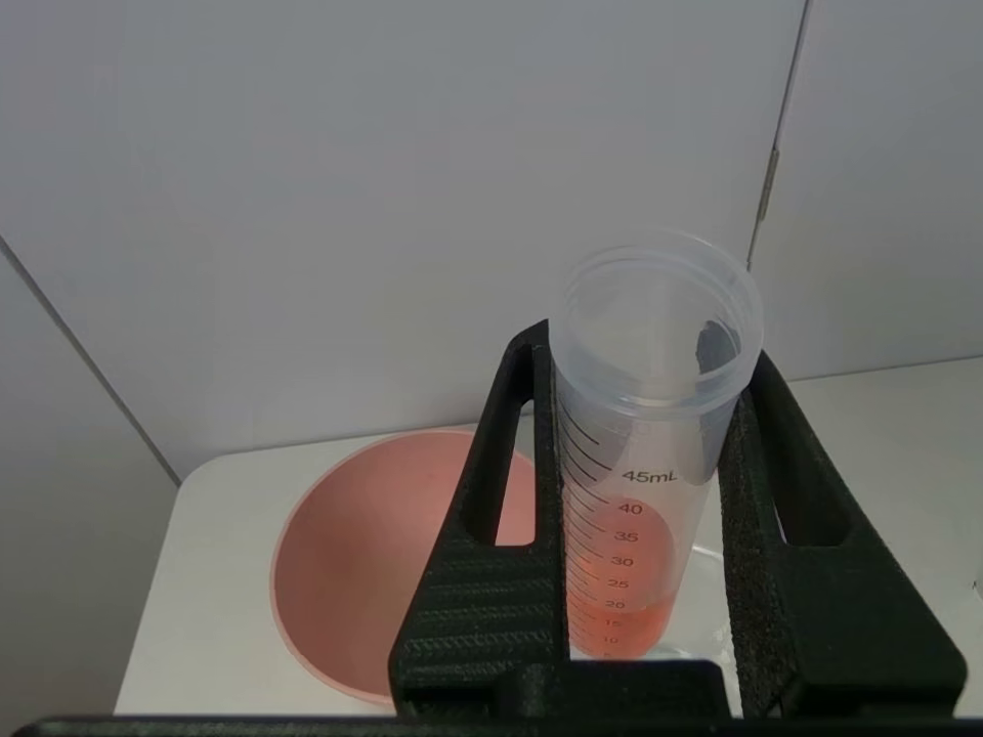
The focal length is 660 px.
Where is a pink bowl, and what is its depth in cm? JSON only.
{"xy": [364, 523], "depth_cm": 38.2}
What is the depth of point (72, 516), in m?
0.472
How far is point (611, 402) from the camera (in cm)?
9.8
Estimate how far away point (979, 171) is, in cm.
39.7
